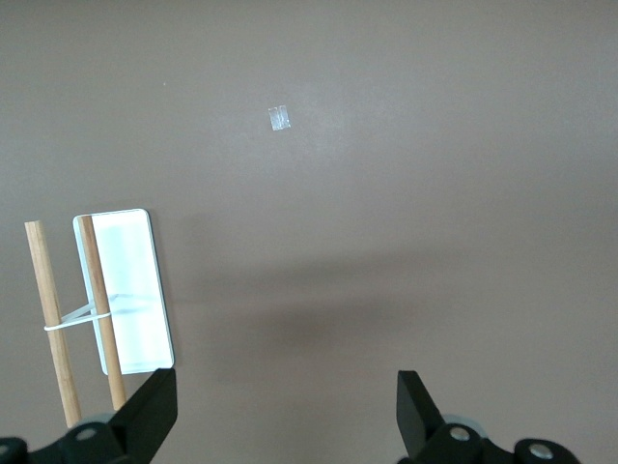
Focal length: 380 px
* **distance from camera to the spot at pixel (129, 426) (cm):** 11.4
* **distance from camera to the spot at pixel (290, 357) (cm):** 55.4
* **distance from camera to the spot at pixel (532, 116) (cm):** 50.2
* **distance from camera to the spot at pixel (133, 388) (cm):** 56.5
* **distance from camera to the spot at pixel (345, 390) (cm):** 56.0
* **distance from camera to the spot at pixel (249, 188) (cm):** 52.1
